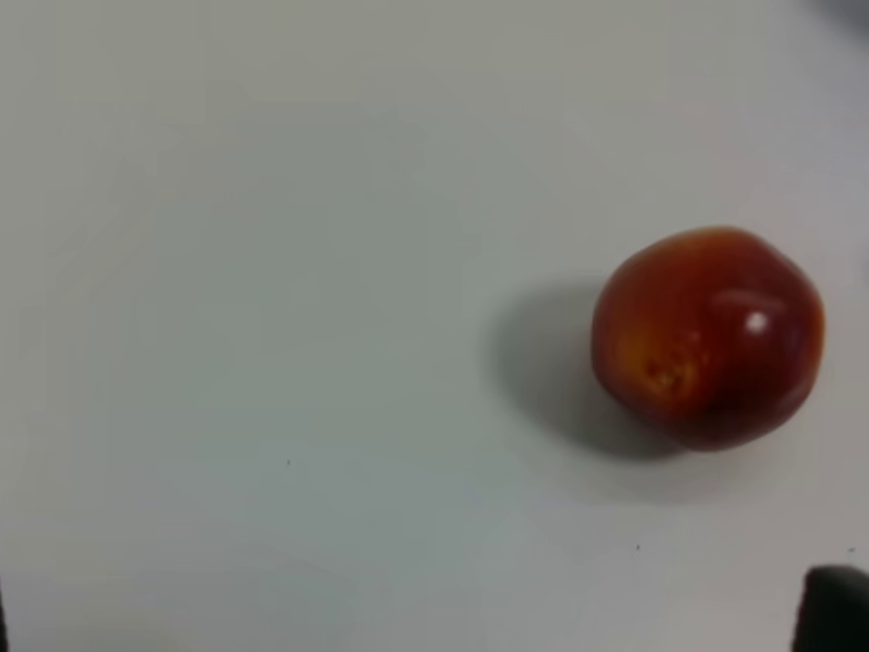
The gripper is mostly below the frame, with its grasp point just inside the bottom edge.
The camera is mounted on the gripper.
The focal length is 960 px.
Is the red apple leftwards compared to the claw?
a) Yes
b) No
Answer: b) No
remaining TCP advance to the red apple?
a) 0.086 m
b) 0.908 m
c) 0.189 m
d) 0.414 m
Answer: c) 0.189 m
